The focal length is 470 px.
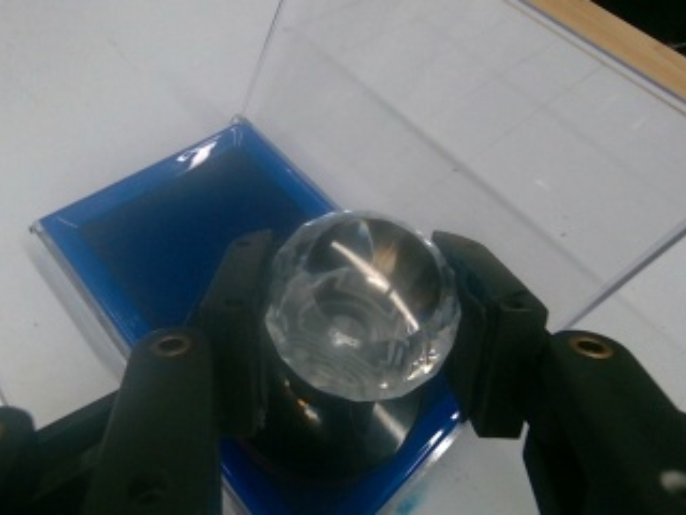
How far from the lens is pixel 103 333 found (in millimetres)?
145

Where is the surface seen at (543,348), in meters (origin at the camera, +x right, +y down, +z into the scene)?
(0.031, 0.014, 0.075)

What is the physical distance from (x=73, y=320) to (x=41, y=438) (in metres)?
0.098

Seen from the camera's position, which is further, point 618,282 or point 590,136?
point 590,136

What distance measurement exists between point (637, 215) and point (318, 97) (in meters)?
0.158

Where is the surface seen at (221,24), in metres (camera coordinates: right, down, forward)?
(-0.064, -0.123, 0.241)

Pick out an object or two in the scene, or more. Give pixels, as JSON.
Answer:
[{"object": "clear faceted knob", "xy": [359, 301]}]

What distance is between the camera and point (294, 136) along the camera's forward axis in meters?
0.207

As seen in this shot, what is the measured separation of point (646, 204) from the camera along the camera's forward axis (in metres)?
0.226

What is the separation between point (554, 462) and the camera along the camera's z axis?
68 mm

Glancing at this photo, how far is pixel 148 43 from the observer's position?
223 mm

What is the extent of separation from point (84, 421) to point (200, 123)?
163 mm

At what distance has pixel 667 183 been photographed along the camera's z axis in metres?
0.237

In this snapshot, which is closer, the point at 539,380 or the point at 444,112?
the point at 539,380

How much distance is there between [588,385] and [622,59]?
34.2 centimetres

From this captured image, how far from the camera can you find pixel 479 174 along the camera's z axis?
21.6 cm

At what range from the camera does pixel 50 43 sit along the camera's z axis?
0.210 m

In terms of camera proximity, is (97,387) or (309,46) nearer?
(97,387)
